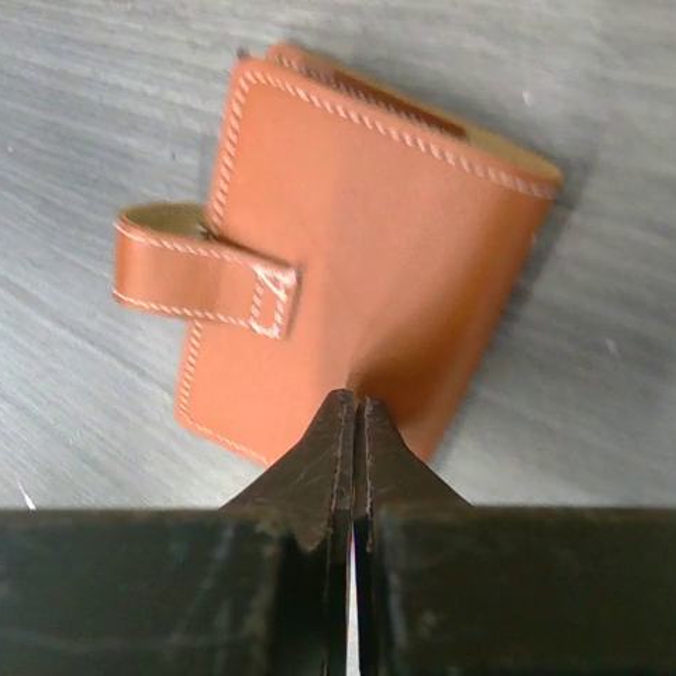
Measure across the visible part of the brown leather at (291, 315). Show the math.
Real size ≈ 10.2 cm
Endpoints: (231, 448), (394, 92)
Size in pixels = √((394 - 231)² + (448 - 92)²) = 392 px
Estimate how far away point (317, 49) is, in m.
0.148
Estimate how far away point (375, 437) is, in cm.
11.2
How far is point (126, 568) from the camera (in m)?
0.032
